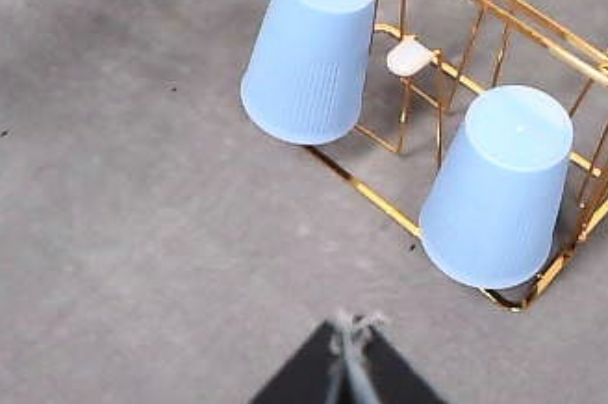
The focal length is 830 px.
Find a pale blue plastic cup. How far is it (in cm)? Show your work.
Position in the image: (308, 65)
Edge pixels: (257, 36), (367, 53)
Span in the image = sqrt((367 - 257)**2 + (53 - 36)**2) = 111 px
Real span ~ 6.5 cm
Distance from the camera = focal length * real span / span in the image = 830 * 6.5 / 111 = 48.6 cm
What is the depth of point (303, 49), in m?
0.466
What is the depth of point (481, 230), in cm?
45.8
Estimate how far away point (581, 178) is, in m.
0.584
